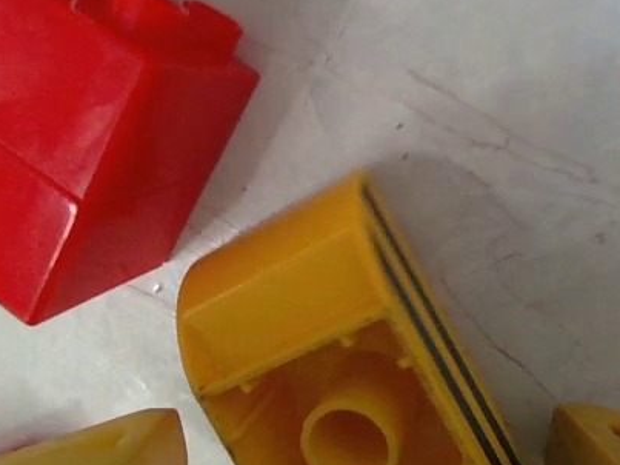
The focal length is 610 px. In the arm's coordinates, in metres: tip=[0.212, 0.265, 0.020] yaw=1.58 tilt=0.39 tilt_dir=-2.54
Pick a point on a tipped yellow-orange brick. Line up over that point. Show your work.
Tipped yellow-orange brick: at (362, 433)
Where the gripper would land: (364, 441)
Error right in the image ≈ 0.001 m
Error up in the image ≈ 0.005 m
Image right, in the arm's axes = (cos(yaw), sin(yaw)) = (cos(1.58), sin(1.58)) = (-0.009, 1.000)
Image up, in the arm's axes = (-sin(yaw), cos(yaw)) = (-1.000, -0.009)
Move = error right · image right + error up · image up = 0.001 · (-0.009, 1.000) + 0.005 · (-1.000, -0.009) = (-0.005, 0.001) m
Goal = tip + move = (0.212, 0.265) + (-0.005, 0.001) = (0.207, 0.266) m
Length of the move = √((-0.005)² + 0.001²) = 0.005 m
Lined up before the move (within 0.02 m)? 0.005 < 0.02, so yes
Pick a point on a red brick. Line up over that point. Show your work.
Red brick: at (46, 136)
Where the gripper would land: (364, 441)
Error right in the image ≈ -0.033 m
Error up in the image ≈ 0.047 m
Image right, in the arm's axes = (cos(yaw), sin(yaw)) = (cos(1.58), sin(1.58)) = (-0.009, 1.000)
Image up, in the arm's axes = (-sin(yaw), cos(yaw)) = (-1.000, -0.009)
Move = error right · image right + error up · image up = -0.033 · (-0.009, 1.000) + 0.047 · (-1.000, -0.009) = (-0.047, -0.033) m
Goal = tip + move = (0.212, 0.265) + (-0.047, -0.033) = (0.165, 0.232) m
Length of the move = √((-0.047)² + (-0.033)²) = 0.057 m
Lined up before the move (within 0.02 m)? 0.057 ≥ 0.02, so no
